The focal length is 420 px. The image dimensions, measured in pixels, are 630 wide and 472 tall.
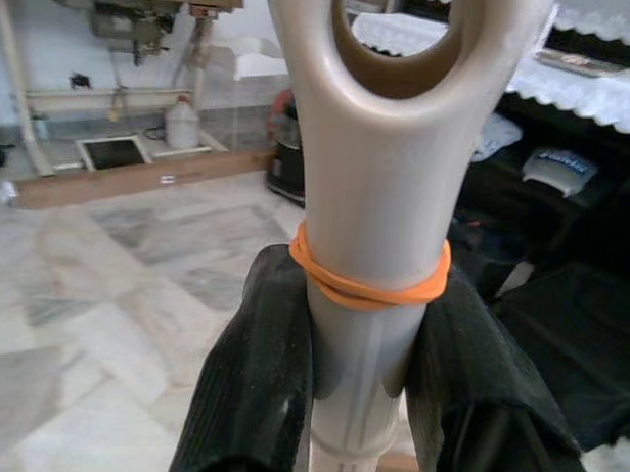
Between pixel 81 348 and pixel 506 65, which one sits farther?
pixel 81 348

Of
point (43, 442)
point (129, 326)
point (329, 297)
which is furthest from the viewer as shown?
point (129, 326)

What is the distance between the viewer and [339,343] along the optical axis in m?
0.070

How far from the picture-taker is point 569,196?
1.149m

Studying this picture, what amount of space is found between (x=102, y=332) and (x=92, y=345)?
42mm

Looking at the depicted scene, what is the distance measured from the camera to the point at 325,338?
0.070 meters

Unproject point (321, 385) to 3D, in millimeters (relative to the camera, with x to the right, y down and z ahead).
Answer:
(1, 29, 80)

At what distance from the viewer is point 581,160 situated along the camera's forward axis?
121.9 cm

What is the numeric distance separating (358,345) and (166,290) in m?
1.209

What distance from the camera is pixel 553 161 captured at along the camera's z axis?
122.1cm

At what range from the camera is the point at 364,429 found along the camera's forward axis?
0.300 feet

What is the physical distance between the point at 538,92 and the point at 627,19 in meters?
0.389

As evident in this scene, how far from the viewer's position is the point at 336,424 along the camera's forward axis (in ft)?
0.292

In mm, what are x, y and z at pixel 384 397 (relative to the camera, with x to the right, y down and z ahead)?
(14, 33, 85)

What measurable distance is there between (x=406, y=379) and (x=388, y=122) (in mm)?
51

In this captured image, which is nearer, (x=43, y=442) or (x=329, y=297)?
(x=329, y=297)

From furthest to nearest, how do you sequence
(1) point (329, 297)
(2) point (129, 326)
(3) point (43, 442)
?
(2) point (129, 326), (3) point (43, 442), (1) point (329, 297)

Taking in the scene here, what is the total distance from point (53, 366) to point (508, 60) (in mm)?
1128

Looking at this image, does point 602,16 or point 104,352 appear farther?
point 602,16

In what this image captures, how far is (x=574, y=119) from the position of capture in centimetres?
118.5

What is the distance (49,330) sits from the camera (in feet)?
3.349

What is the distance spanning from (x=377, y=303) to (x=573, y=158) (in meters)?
1.410

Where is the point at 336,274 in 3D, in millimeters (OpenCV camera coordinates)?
(3, 6, 61)
